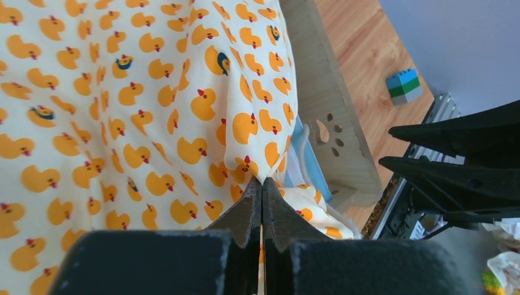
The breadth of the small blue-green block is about 0.073 m.
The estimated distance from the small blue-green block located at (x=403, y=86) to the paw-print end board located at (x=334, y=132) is 0.315 m.
